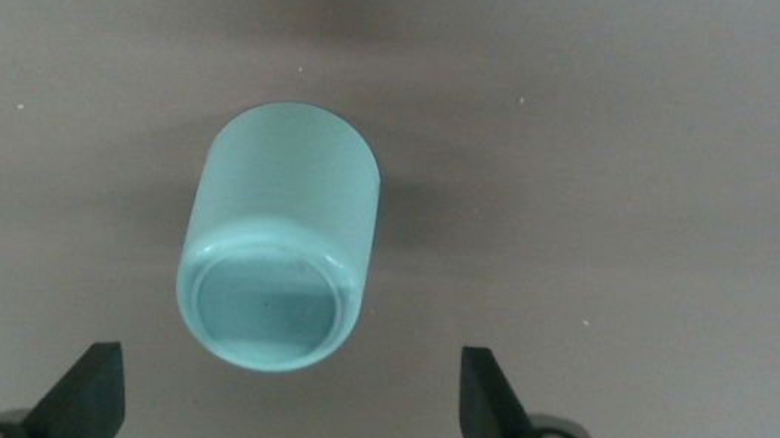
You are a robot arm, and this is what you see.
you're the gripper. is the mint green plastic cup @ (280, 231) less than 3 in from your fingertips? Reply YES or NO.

YES

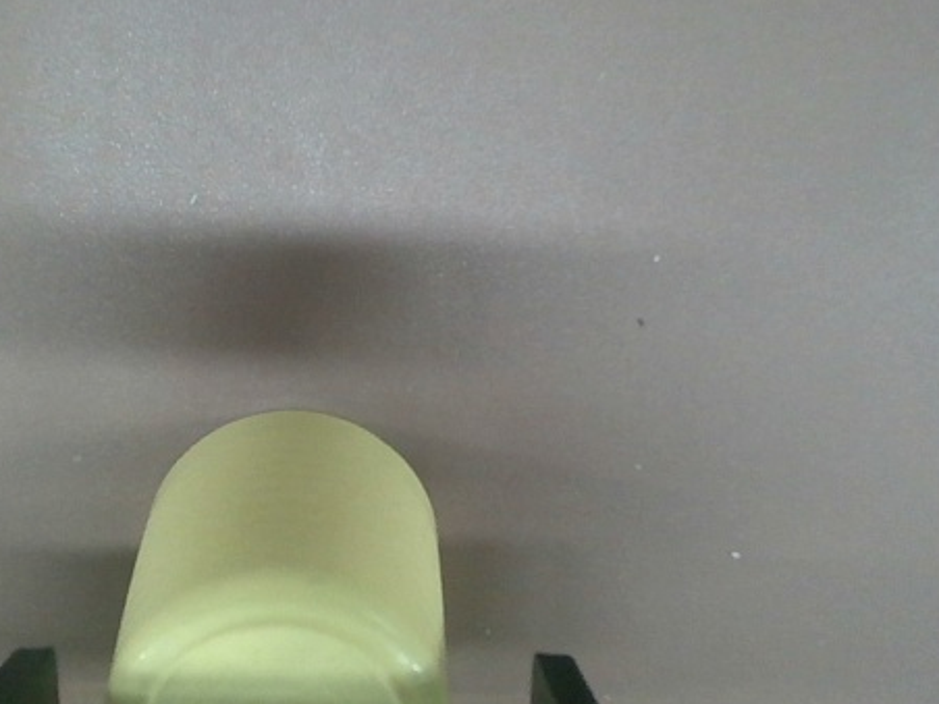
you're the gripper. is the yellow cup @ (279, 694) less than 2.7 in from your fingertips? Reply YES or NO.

YES

